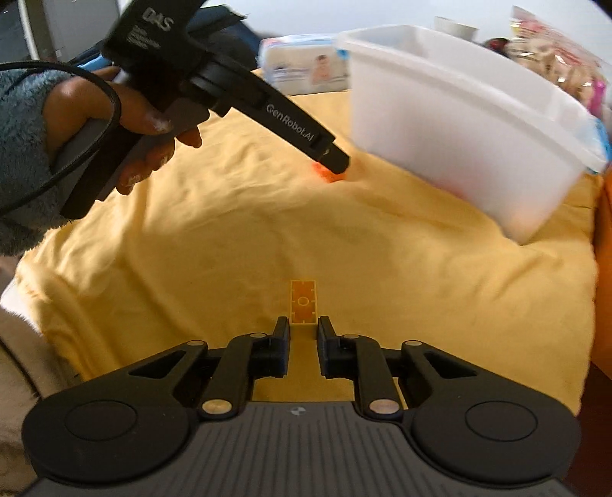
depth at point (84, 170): 12.2 centimeters
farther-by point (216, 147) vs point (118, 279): 10.2 centimeters
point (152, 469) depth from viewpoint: 3.4 centimeters
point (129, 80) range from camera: 11.3 centimeters
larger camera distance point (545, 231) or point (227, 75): Point (545, 231)
